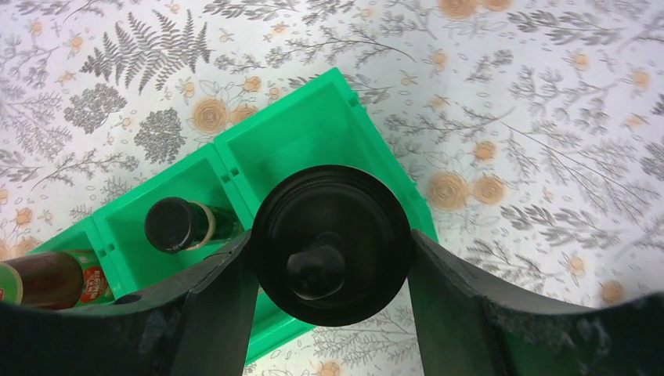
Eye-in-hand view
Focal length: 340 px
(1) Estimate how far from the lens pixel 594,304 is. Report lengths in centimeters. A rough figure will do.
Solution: Maybe 31 centimeters.
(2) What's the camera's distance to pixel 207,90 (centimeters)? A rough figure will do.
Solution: The camera is 37 centimeters from pixel 207,90.
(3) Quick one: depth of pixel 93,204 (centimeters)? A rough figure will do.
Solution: The depth is 37 centimeters.
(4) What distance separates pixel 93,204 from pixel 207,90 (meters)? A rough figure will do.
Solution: Best guess: 0.18 meters.
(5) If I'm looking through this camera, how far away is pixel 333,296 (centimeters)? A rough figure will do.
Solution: It's 12 centimeters away.
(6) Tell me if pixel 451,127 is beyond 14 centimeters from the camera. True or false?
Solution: True
